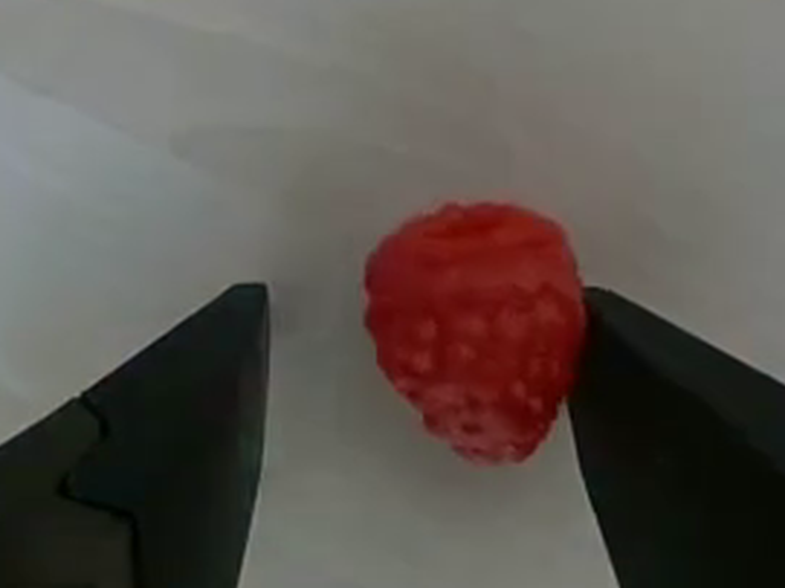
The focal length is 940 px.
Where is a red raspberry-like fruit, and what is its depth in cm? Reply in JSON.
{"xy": [476, 328], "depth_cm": 9.5}
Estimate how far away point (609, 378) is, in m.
0.091
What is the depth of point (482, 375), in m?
0.095
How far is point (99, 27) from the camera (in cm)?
11.3
